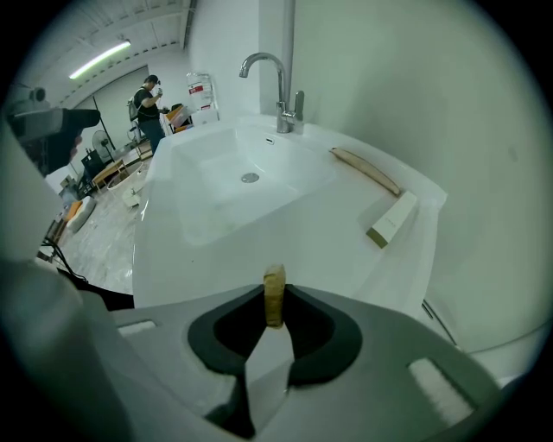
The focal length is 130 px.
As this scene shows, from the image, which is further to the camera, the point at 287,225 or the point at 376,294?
the point at 287,225

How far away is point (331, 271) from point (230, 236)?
0.124m

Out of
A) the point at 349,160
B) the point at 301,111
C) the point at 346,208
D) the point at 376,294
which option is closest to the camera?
the point at 376,294

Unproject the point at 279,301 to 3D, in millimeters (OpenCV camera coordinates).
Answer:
(3, 61, 90)

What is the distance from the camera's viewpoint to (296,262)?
135 millimetres

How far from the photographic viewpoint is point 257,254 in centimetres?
14.3

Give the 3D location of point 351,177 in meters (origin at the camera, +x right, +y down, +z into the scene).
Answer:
(0.165, -0.095, 0.253)

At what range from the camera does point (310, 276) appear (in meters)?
0.124

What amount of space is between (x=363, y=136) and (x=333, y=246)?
408 mm

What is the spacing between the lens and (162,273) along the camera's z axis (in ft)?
0.388

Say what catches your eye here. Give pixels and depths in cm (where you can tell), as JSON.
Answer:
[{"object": "long tan strip", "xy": [367, 172], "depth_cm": 25.1}, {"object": "person", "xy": [146, 104]}, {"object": "pale rectangular bar", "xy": [391, 217], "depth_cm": 15.5}]

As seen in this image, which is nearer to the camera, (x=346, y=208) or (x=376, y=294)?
(x=376, y=294)

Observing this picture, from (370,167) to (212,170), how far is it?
54.8cm

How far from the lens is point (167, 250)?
138 millimetres

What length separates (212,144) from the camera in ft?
1.733

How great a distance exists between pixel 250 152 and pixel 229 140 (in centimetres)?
14.8

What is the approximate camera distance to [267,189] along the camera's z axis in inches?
16.44

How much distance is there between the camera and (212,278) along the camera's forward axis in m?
0.121
